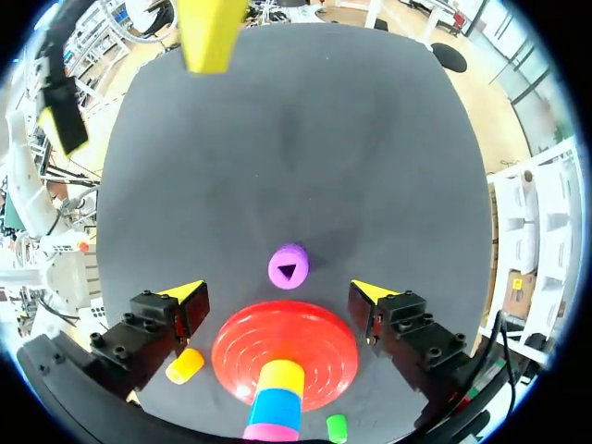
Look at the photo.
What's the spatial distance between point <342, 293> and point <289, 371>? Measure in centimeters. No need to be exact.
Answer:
10cm
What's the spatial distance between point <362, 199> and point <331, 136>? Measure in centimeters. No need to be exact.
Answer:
8cm
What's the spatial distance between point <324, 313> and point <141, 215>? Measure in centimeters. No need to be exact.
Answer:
27cm
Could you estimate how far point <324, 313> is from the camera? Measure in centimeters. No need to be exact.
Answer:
18cm
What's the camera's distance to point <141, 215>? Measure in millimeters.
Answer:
222mm
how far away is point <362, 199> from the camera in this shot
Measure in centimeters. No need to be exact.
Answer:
20cm
